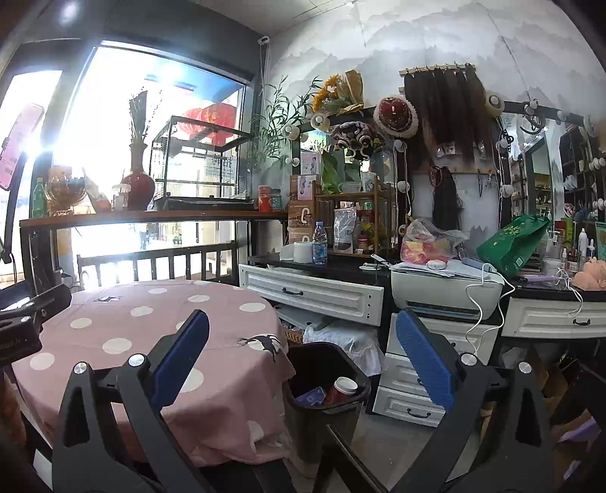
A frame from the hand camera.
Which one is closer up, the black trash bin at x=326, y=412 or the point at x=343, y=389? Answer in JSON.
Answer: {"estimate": "black trash bin"}
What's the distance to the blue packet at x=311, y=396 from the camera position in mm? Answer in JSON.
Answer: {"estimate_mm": 683}
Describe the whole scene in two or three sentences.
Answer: A cluttered room has a table covered with a pink polka-dot cloth on the left, next to a dark trash bin. Behind them are large bright windows, a shelf holding a vase and a wire cage, and white-drawered counters with mirrors ringed by bulbs. Long dark hair pieces hang on the wall, and black gripper parts with blue pads reach in from the bottom.
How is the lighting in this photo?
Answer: Strong daylight overexposes the windows on the left, while the rest of the room is dimmer but still clear.
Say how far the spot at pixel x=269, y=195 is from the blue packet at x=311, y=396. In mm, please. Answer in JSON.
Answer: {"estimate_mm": 1116}
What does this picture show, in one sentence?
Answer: It shows a cluttered room with a cloth-covered table, a trash bin, mirrored vanity counters and hanging hair pieces, seen from behind black gripper jaws with blue pads.
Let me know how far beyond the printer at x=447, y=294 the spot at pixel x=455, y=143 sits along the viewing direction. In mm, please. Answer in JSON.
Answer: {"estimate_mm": 245}
